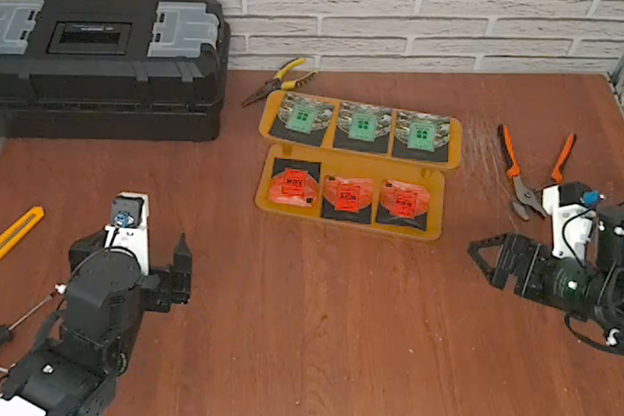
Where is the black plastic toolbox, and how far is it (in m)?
(115, 66), 1.009 m
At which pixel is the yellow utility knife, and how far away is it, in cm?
(16, 234), 99.7 cm
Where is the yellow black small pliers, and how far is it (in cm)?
(285, 78), 121.9 cm
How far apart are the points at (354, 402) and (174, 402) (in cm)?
23.6
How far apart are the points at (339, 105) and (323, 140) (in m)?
0.07
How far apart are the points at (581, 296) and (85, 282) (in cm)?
51.6
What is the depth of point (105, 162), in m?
1.11
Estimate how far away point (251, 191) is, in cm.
106.0
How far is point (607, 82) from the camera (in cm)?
124.9
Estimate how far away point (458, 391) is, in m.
0.86
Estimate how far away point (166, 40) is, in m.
1.03
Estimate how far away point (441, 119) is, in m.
0.97
